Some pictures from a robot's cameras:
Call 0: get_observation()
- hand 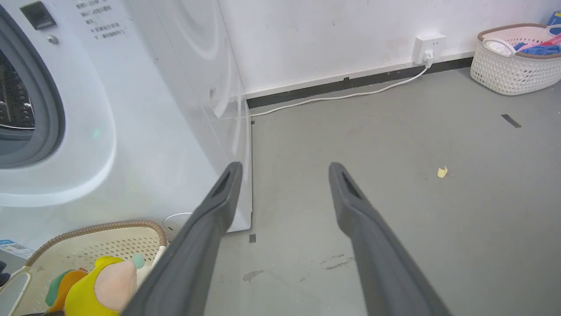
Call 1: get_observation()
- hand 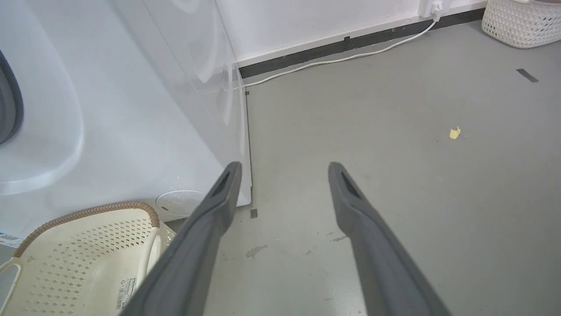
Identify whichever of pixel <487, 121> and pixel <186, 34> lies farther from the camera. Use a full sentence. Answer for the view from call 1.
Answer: Of pixel <487, 121> and pixel <186, 34>, the one sitting further away is pixel <487, 121>.
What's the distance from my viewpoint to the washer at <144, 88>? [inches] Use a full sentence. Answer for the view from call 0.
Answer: The estimated depth of the washer at <144, 88> from the camera is 9.1 inches.
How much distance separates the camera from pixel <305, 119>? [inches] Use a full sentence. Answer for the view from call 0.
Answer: Pixel <305, 119> lies at roughly 30.8 inches from the camera.
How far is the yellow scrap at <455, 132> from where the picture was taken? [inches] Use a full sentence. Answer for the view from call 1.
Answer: Seen from the camera, the yellow scrap at <455, 132> lies at a depth of 19.8 inches.
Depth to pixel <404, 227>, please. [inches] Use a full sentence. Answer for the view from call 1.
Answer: Pixel <404, 227> has a depth from the camera of 15.9 inches.
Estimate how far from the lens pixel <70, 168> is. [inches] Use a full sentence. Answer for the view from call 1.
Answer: From the look of it, pixel <70, 168> is 11.7 inches from the camera.
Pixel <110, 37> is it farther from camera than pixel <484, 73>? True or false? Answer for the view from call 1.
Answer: False.
